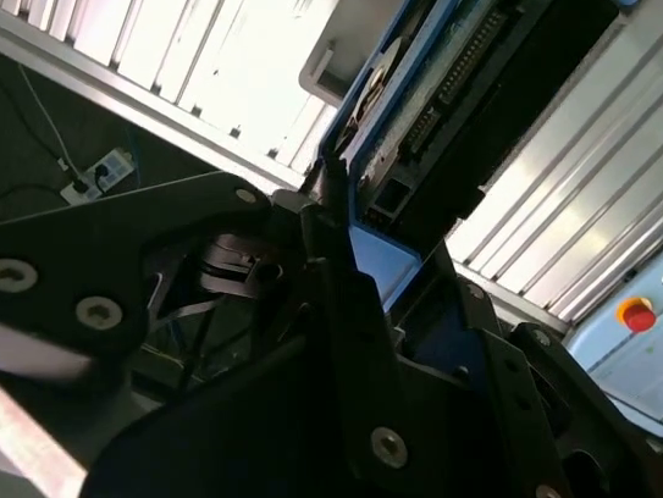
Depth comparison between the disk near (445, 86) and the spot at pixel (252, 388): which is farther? The disk near (445, 86)
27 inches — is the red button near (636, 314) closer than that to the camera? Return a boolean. True
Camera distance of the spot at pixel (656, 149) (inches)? 17.9 inches
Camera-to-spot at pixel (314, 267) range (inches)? 3.7 inches
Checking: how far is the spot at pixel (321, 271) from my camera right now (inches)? 3.6 inches
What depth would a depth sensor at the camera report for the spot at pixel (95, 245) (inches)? 3.0 inches
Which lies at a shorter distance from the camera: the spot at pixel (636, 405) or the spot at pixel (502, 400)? The spot at pixel (502, 400)
